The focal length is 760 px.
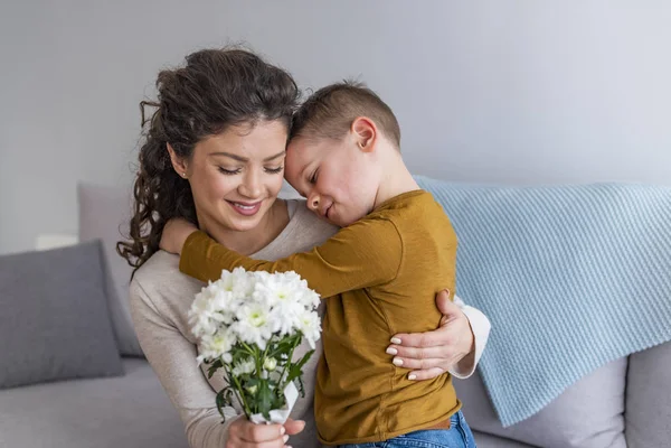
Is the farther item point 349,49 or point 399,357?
point 349,49

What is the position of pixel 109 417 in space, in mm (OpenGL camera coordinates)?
(-651, -555, -2189)

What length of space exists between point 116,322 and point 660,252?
1.76 metres

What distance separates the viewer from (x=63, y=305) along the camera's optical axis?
248cm

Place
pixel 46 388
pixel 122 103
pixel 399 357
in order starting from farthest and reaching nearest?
pixel 122 103
pixel 46 388
pixel 399 357

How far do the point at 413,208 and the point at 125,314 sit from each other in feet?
5.01

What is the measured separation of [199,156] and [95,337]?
1285 millimetres

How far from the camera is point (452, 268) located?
1.53 m

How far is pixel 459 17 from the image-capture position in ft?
7.77

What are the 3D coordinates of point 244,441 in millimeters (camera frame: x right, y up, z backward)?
(-144, -343, -1199)

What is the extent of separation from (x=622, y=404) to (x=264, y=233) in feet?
3.17

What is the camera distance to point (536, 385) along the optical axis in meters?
1.85

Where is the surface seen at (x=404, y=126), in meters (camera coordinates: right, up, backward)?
(0.23, 0.33, -2.53)

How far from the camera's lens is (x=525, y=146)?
2318mm

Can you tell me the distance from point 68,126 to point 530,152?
2.11 metres

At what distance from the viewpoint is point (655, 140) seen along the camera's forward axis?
6.99 feet

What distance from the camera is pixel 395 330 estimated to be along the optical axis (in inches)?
56.6

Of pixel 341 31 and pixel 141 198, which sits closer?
pixel 141 198

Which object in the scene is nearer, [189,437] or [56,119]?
[189,437]

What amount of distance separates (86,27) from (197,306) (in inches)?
100

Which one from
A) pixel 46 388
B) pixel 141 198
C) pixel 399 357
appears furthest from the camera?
pixel 46 388

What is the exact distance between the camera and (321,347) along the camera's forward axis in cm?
157

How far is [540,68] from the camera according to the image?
7.40 ft
